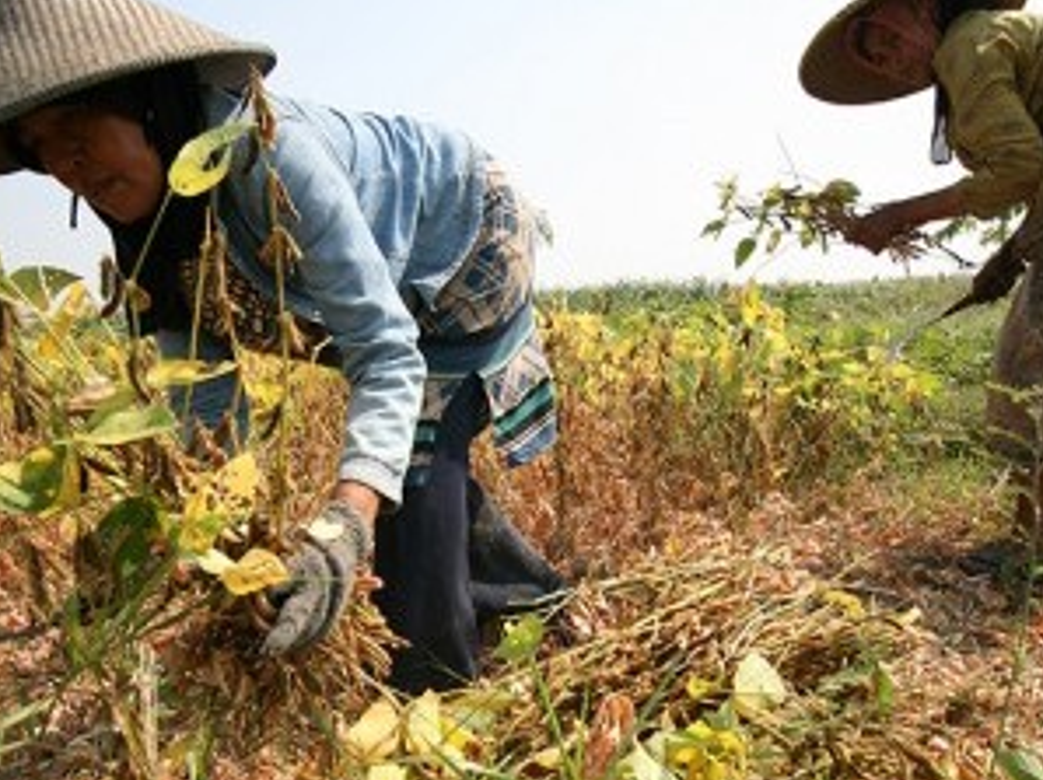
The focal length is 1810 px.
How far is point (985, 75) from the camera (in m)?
3.529
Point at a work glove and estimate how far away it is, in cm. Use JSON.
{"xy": [320, 578], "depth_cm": 217.8}
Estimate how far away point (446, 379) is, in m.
3.053
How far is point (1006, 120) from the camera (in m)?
3.531
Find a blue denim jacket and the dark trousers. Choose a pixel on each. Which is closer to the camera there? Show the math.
Blue denim jacket: pixel (355, 257), depth ≈ 250.3 cm
Dark trousers: pixel (435, 561), depth ≈ 299.4 cm
Comparison: 250.3 < 299.4
Closer: blue denim jacket
